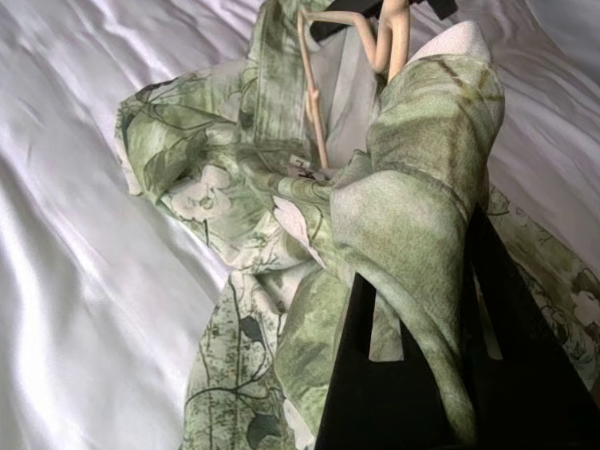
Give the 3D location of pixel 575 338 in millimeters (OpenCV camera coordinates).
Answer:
(241, 100, 421)

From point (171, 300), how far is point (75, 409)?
0.263 ft

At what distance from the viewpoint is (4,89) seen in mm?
395

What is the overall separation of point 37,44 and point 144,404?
0.28 m

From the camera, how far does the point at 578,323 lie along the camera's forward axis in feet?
1.43

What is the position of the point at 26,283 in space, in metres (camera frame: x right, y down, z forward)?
(-0.161, 0.035, 0.332)

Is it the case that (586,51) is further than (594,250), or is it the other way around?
(586,51)

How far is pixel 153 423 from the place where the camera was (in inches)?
12.24

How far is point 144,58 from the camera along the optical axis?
1.444 feet

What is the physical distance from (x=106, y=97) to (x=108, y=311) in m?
0.17

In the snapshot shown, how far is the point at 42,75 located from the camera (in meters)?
0.41

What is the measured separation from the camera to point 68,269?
34.2cm

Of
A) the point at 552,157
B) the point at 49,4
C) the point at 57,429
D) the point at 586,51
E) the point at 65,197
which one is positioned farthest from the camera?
the point at 586,51

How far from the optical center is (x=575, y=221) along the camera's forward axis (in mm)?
502

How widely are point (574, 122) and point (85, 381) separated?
561 mm

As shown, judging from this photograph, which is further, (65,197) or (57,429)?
(65,197)

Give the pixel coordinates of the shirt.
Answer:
(410, 196)

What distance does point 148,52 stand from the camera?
445mm
